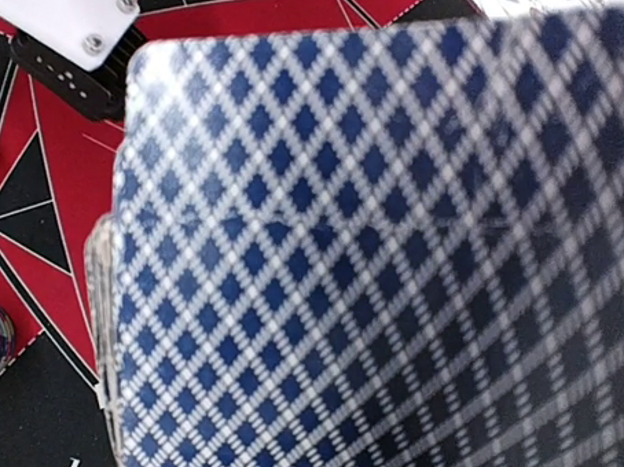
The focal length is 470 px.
Length of the straight line joining the spot at pixel <46, 43> and the deck at <404, 302>? Measure in mm. Format: JSON
Answer: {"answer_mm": 139}
Range to the deck at <404, 302>? Measure in mm. Format: JSON
Answer: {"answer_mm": 41}
please estimate depth for the spot at pixel <289, 11>
Measure in mm. Format: JSON
Answer: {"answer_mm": 279}
